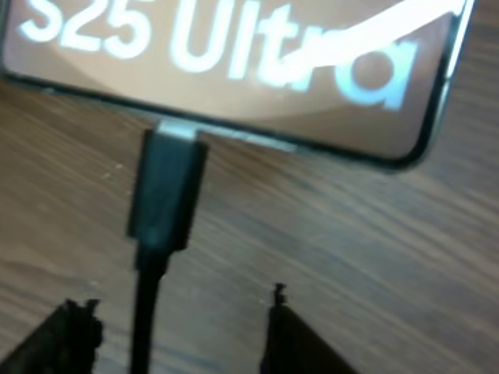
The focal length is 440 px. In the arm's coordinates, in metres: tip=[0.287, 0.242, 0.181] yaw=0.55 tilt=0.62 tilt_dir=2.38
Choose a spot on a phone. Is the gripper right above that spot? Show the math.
Phone: at (271, 30)
Spot straight below the gripper: (238, 269)
Gap right in the image ≈ 0.020 m
Gap up in the image ≈ 0.050 m
Image right, in the arm's axes = (cos(yaw), sin(yaw)) = (cos(0.55), sin(0.55)) = (0.853, 0.523)
Image up, in the arm's axes = (-sin(yaw), cos(yaw)) = (-0.523, 0.853)
Move = gap right × image right + gap up × image up = 0.020 × (0.853, 0.523) + 0.050 × (-0.523, 0.853) = (-0.009, 0.053) m
Goal = tip + move = (0.287, 0.242) + (-0.009, 0.053) = (0.278, 0.295) m
Distance to move = √((-0.009)² + 0.053²) = 0.054 m
Lined up (within 0.02 m)? 0.054 ≥ 0.02, so no
